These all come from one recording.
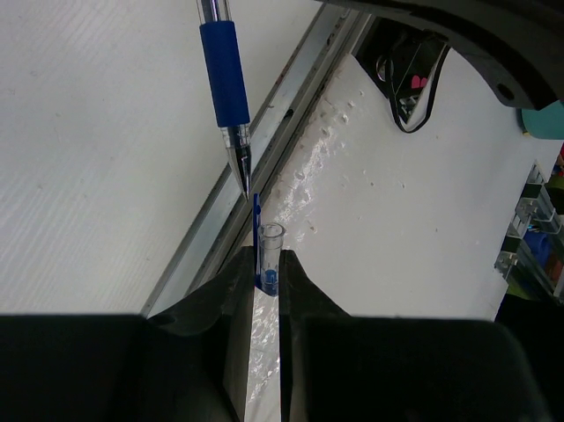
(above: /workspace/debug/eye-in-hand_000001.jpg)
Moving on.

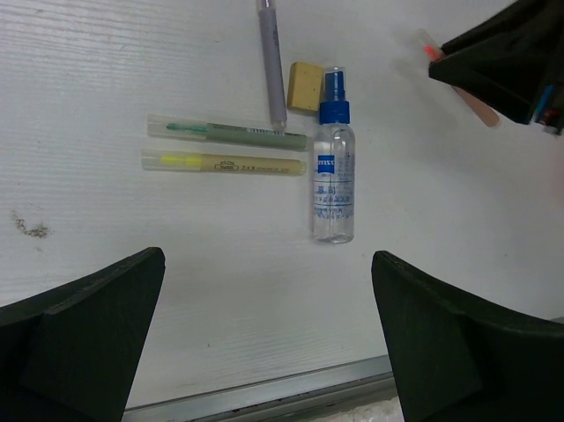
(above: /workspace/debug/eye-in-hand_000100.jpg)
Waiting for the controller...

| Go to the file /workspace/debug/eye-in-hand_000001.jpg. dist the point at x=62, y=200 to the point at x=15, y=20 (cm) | 11 |
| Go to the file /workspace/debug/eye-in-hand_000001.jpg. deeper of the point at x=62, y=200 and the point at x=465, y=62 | point at x=465, y=62 |
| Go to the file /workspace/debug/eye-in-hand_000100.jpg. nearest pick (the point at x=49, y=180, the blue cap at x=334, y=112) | point at x=49, y=180 |
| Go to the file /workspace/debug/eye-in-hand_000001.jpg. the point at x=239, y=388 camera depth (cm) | 10 |
